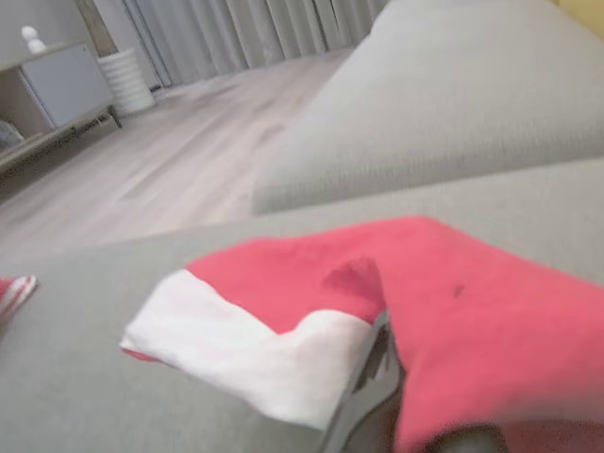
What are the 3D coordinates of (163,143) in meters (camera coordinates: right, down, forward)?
(-0.627, -0.376, 2.435)

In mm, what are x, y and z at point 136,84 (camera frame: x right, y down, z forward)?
(-991, -861, 3278)

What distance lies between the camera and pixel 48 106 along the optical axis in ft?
8.582

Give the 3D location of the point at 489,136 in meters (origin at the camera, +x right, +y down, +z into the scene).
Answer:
(0.214, -0.106, 0.519)

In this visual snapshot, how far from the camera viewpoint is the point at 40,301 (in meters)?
0.404

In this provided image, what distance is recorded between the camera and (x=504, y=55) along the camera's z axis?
70.1 centimetres

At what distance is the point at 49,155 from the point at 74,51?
0.585 meters

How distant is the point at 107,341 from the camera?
309 mm

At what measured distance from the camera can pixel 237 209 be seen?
1462mm

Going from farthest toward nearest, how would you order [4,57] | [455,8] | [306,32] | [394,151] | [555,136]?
[306,32] > [4,57] > [455,8] > [394,151] > [555,136]

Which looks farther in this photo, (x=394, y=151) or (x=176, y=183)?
(x=176, y=183)

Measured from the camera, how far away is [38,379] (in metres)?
0.298

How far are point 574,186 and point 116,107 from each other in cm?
329.9

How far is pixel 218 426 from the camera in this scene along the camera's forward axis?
0.214m

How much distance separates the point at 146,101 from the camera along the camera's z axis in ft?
10.943

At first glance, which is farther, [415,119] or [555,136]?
[415,119]

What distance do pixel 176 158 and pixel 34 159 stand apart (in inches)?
49.99

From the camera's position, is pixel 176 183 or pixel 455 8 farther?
pixel 176 183

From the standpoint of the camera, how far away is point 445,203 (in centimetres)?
34.4

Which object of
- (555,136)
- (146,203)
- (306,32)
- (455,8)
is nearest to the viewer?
(555,136)

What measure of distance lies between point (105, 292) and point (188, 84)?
373.7cm

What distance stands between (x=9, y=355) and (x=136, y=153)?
2.219m

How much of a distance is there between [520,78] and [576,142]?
0.547 feet
